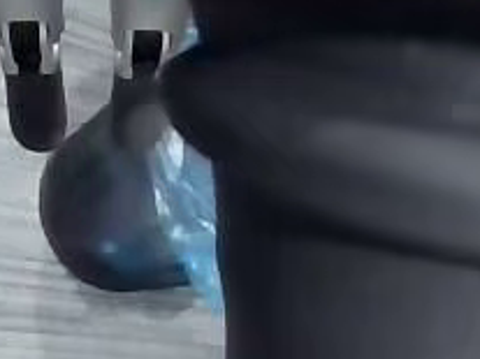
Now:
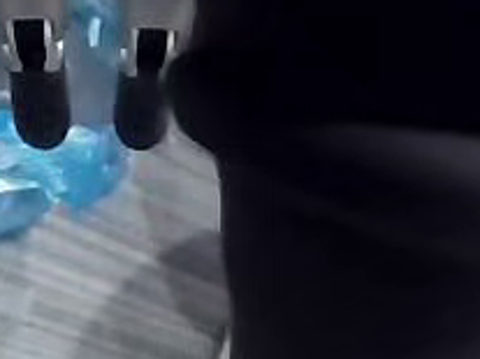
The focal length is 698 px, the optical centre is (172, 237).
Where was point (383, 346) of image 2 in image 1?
on the gripper
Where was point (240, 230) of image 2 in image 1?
on the gripper
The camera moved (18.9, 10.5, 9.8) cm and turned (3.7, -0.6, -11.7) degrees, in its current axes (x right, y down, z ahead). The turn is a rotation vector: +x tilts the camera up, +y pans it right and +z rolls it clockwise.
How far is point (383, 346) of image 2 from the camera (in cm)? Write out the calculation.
Same point in image 1: it moves with the camera, so can't triangulate
Depth ≈ 6.2 cm
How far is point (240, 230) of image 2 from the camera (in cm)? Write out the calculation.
Same point in image 1: it moves with the camera, so can't triangulate
Depth ≈ 6.8 cm
